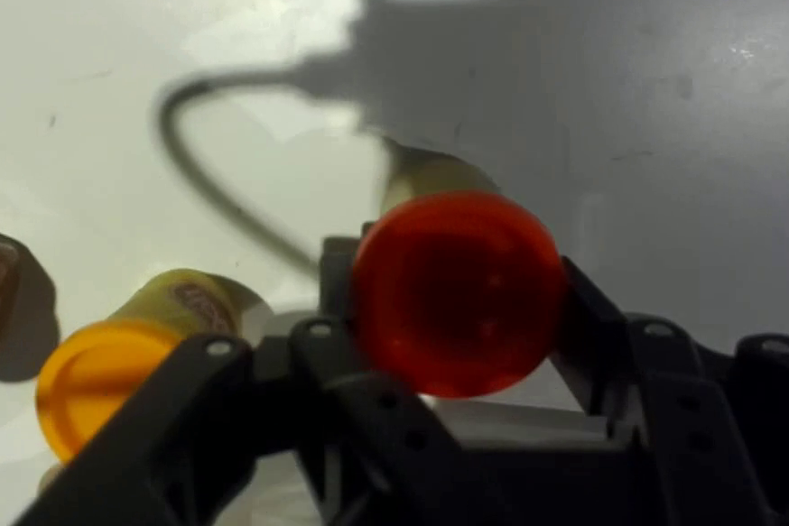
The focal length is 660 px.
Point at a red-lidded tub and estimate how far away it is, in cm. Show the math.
Location: (457, 291)
Edges: (357, 252), (561, 310)
Size in pixels = √((561 - 357)² + (310 - 252)²) = 212 px
Actual size ≈ 4.8 cm
Depth = focal length × actual size / size in pixels = 660 × 4.8 / 212 = 14.9 cm
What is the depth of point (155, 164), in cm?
21.2
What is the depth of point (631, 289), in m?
0.208
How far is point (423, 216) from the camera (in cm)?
14.7
